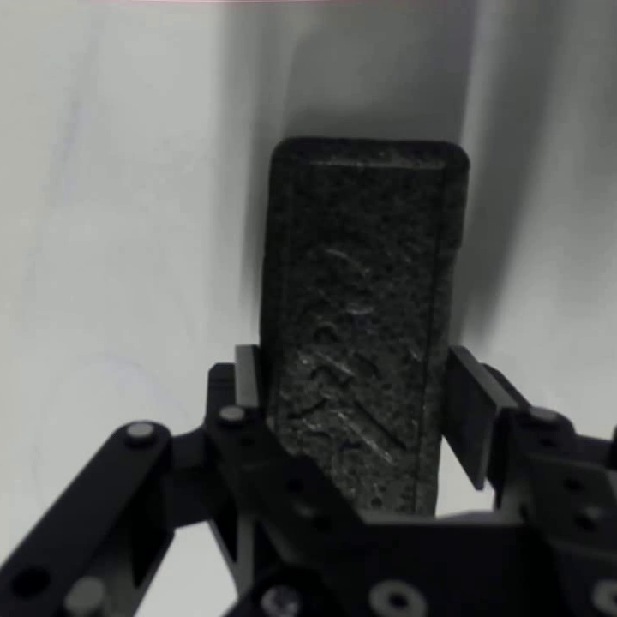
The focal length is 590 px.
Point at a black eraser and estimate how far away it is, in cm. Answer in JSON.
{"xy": [362, 257], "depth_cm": 15.2}
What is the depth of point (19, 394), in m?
0.205
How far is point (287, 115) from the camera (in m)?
0.172
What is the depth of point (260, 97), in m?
0.172
